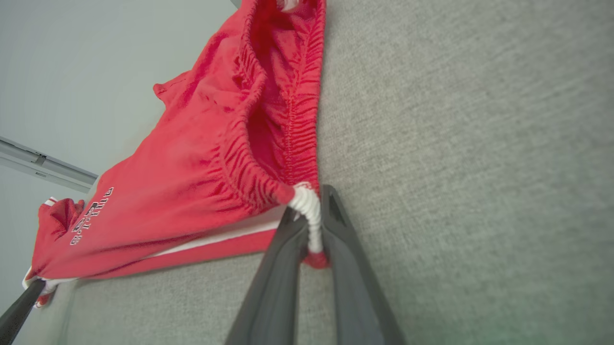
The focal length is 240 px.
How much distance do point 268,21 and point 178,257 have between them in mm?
160

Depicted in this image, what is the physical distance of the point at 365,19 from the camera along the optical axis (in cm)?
13.8

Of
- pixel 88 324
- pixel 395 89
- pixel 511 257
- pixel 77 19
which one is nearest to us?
pixel 511 257

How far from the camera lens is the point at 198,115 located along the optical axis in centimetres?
17.2

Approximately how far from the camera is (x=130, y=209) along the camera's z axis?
160mm

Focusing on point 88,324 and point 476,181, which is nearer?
point 476,181

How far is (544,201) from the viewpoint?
0.07m

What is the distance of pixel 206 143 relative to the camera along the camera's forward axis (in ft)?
0.48

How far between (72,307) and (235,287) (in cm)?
24.6

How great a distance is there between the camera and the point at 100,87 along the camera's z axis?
0.66 metres

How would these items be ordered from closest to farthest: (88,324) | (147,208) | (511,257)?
(511,257), (147,208), (88,324)

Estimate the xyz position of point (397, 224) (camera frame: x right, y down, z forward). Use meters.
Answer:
(0.033, 0.019, 0.085)

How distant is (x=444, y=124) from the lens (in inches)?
3.49

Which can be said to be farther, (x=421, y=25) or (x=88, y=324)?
(x=88, y=324)

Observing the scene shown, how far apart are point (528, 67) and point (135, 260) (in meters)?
0.23

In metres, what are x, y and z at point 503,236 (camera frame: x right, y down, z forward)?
(0.057, 0.019, 0.068)

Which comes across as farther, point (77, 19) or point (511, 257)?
point (77, 19)

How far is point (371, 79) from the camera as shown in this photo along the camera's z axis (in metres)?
0.12

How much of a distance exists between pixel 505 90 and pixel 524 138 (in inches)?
0.78

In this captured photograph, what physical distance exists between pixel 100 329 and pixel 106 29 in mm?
670

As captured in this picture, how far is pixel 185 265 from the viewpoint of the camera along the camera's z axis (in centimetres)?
14.3

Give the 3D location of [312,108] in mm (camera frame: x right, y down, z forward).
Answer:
(3, -33, 125)

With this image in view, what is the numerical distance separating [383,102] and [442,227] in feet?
0.19
